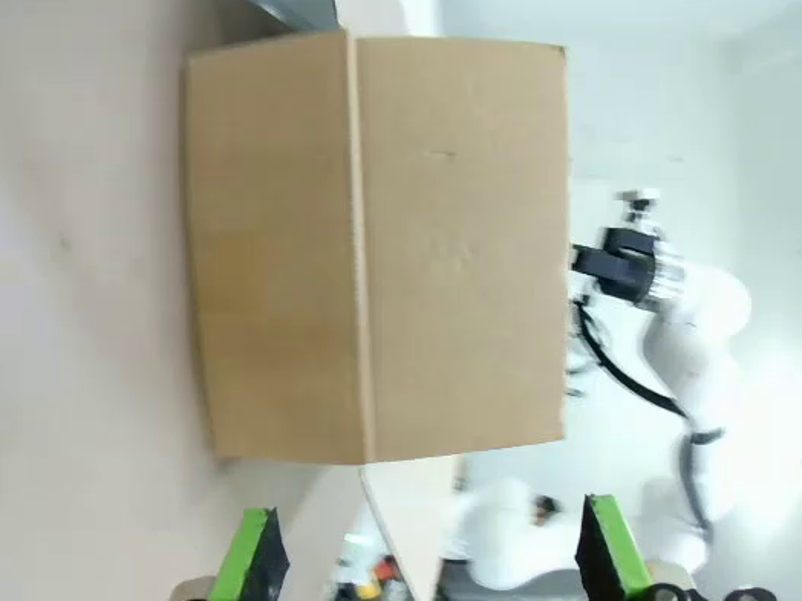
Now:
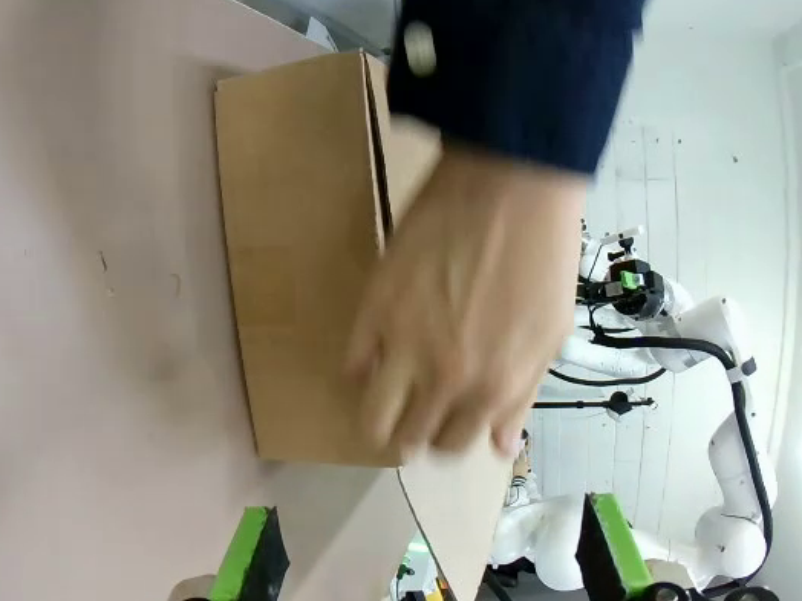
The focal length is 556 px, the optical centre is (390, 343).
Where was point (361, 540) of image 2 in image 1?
[311, 535]
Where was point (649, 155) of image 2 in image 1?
[592, 153]
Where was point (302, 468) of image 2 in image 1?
[256, 463]
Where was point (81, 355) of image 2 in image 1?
[39, 345]
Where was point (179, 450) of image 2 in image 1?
[138, 447]
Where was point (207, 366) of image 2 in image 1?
[166, 356]
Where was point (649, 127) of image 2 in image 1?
[593, 126]
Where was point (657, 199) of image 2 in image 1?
[597, 197]
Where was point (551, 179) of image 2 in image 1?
moved
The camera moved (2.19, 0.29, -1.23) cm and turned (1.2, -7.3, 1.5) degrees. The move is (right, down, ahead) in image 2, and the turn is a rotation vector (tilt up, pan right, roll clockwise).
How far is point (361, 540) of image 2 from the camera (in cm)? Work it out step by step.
Same point in image 1: (311, 535)
Lens distortion: too large to triangulate
Depth: about 53.9 cm
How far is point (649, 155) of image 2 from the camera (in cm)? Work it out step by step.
Same point in image 1: (592, 153)
Lens distortion: too large to triangulate
Depth: about 257.9 cm
